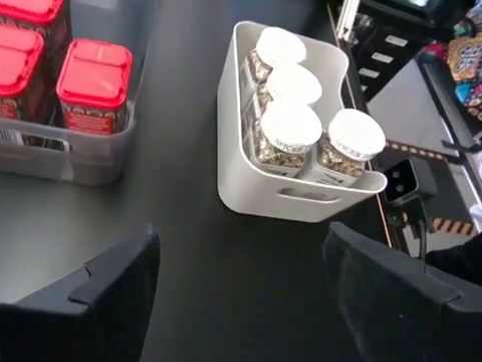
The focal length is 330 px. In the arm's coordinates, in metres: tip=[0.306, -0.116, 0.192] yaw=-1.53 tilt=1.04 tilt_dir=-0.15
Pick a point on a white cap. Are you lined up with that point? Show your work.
White cap: at (355, 134)
Going straight down, the gripper lands at: (152, 347)
Gap right in the picture ~ 0.125 m
Gap up in the picture ~ 0.139 m
Picture right, in the arm's axes = (cos(yaw), sin(yaw)) = (cos(-1.53), sin(-1.53)) = (0.041, -0.999)
Picture up, in the arm's axes = (-sin(yaw), cos(yaw)) = (0.999, 0.041)
Move = gap right * picture right + gap up * picture up = 0.125 * (0.041, -0.999) + 0.139 * (0.999, 0.041) = (0.144, -0.119) m
New position = tip + move = (0.306, -0.116) + (0.144, -0.119) = (0.450, -0.235) m
Length of the move = sqrt(0.144**2 + (-0.119)**2) = 0.187 m
Lined up (within 0.02 m)? 0.187 >= 0.02, so no
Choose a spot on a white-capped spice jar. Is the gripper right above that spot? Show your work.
White-capped spice jar: at (284, 136)
Going straight down, the gripper lands at: (152, 347)
Gap right in the picture ~ 0.062 m
Gap up in the picture ~ 0.123 m
Picture right, in the arm's axes = (cos(yaw), sin(yaw)) = (cos(-1.53), sin(-1.53)) = (0.041, -0.999)
Picture up, in the arm's axes = (-sin(yaw), cos(yaw)) = (0.999, 0.041)
Move = gap right * picture right + gap up * picture up = 0.062 * (0.041, -0.999) + 0.123 * (0.999, 0.041) = (0.125, -0.057) m
New position = tip + move = (0.306, -0.116) + (0.125, -0.057) = (0.431, -0.173) m
Length of the move = sqrt(0.125**2 + (-0.057)**2) = 0.137 m
Lined up (within 0.02 m)? 0.137 >= 0.02, so no
